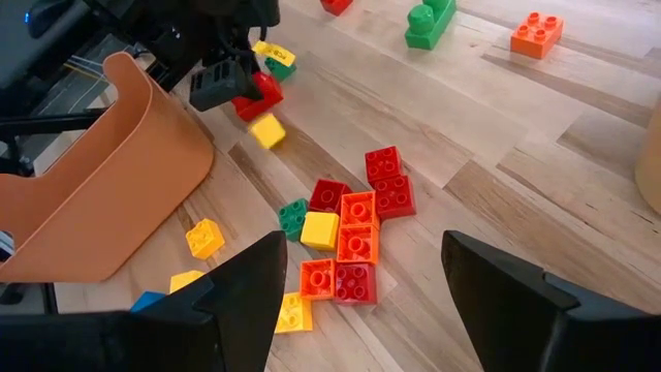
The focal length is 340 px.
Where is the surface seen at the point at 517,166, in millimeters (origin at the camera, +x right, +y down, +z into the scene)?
(155, -17, 285)

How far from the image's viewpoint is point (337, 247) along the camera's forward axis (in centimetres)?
30.5

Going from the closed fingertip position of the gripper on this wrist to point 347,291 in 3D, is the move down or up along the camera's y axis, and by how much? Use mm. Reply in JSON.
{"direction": "down", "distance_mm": 70}

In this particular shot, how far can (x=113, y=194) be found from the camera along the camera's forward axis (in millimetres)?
354

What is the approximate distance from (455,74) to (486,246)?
0.30 metres

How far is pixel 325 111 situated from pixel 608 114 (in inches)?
10.70

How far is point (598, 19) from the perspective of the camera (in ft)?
1.01

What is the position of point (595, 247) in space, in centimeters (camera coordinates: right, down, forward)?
(18.7, 4.4, 24.0)

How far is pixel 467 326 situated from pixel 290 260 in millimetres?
261

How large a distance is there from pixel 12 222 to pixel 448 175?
0.54 meters

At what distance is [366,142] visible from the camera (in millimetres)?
360

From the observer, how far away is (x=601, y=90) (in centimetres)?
28.3

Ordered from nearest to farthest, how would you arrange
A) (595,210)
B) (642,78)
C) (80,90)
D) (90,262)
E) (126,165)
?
(595,210)
(642,78)
(126,165)
(90,262)
(80,90)

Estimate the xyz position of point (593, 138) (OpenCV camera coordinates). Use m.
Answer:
(0.209, -0.039, 0.270)

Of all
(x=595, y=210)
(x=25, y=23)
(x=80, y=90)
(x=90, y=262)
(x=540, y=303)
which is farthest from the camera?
(x=80, y=90)

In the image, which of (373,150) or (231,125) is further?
(231,125)

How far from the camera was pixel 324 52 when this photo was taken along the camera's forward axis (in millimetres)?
446

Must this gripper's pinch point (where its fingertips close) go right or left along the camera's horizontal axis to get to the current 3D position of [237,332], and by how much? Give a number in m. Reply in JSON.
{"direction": "left", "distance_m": 0.031}

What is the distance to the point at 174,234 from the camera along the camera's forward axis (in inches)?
16.53

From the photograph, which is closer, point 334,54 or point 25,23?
point 334,54

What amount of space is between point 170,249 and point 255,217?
0.13m

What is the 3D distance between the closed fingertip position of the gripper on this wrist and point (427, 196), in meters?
0.21

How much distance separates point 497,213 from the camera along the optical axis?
277 millimetres

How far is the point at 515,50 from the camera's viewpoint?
32.7 cm

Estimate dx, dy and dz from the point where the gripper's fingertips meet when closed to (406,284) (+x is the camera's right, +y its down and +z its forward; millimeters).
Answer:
(48, 64, 173)

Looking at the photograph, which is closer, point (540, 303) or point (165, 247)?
point (540, 303)

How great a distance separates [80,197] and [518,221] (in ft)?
1.34
